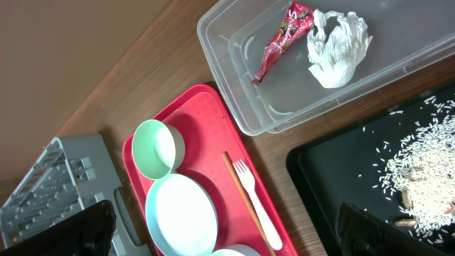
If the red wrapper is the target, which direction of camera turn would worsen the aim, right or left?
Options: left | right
left
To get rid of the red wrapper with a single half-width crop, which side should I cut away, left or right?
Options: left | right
right
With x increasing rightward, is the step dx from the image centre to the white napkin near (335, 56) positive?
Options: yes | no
yes
